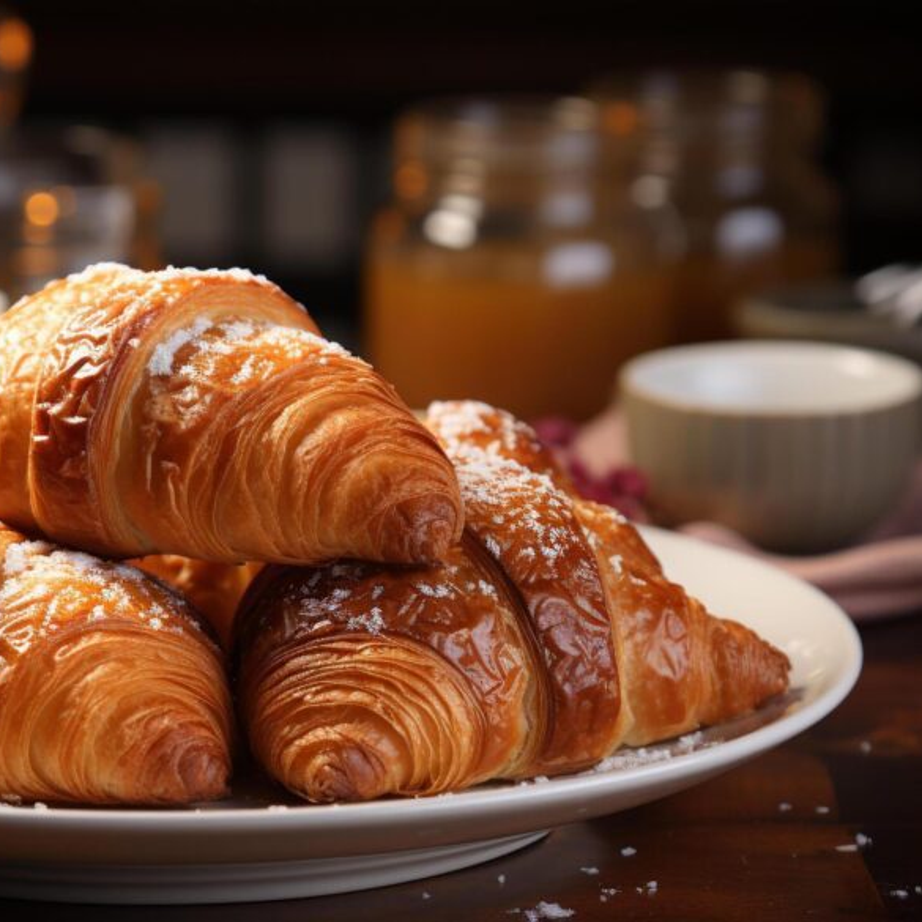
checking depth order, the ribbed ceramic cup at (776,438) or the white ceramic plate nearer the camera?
white ceramic plate
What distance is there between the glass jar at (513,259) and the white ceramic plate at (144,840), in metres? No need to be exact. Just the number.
0.47
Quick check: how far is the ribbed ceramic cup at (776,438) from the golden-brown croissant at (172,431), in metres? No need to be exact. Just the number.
0.28
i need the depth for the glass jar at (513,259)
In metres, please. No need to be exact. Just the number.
1.04
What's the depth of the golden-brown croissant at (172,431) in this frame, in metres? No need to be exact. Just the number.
0.65
